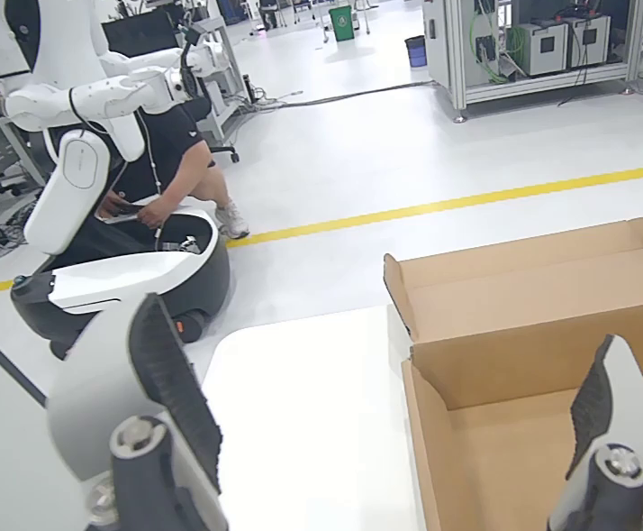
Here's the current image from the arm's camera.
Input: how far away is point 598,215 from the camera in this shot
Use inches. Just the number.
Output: 66.6
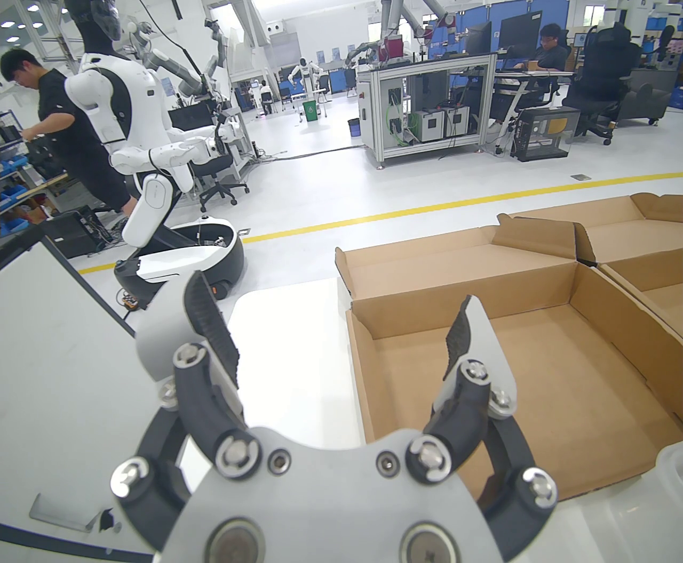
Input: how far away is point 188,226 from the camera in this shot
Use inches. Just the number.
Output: 66.7
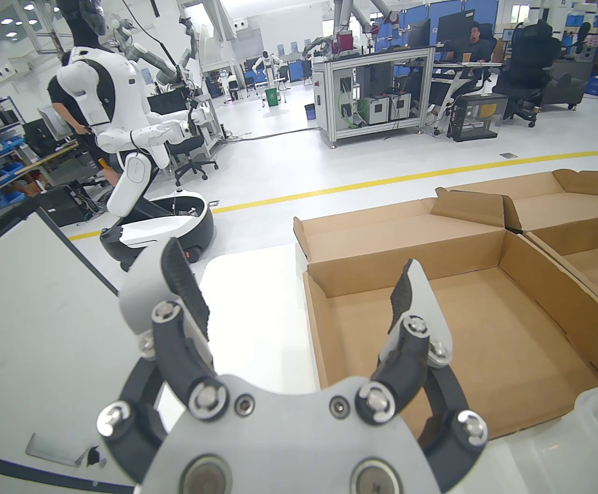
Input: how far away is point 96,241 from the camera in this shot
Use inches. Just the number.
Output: 82.5
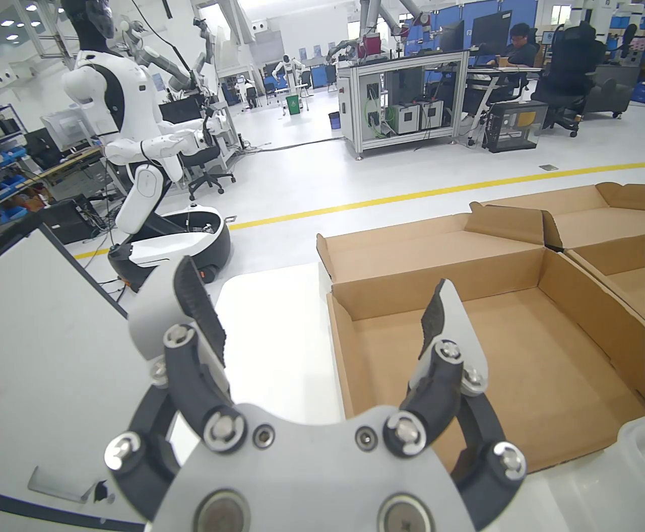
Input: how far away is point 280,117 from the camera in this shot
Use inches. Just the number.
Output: 198.7
